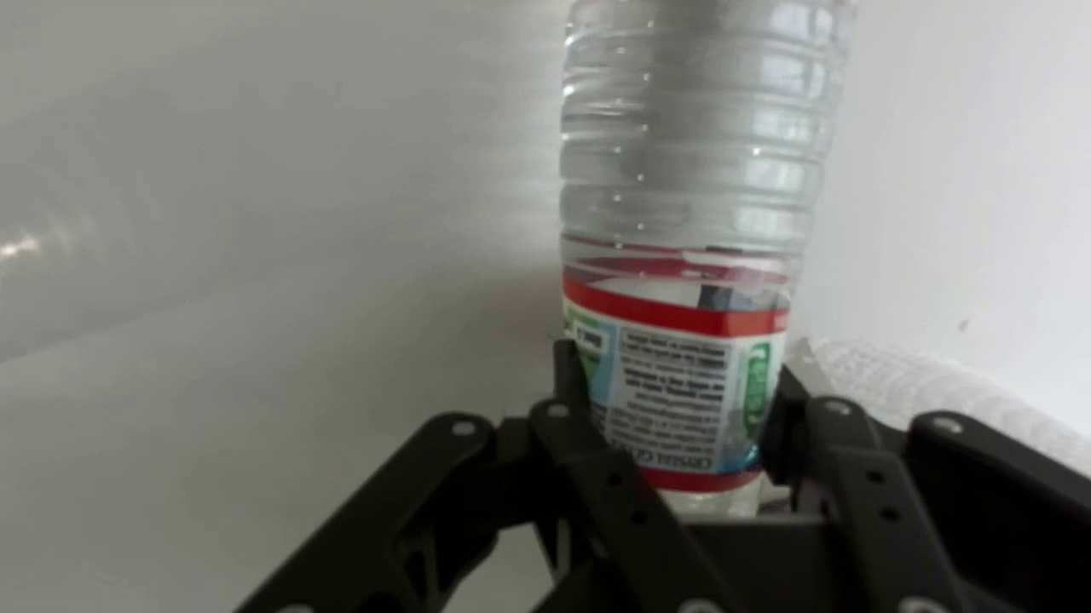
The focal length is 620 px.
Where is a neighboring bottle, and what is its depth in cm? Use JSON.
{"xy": [702, 77], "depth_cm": 11.9}
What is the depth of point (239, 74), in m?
0.183
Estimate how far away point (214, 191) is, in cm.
19.2
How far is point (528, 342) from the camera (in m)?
0.203
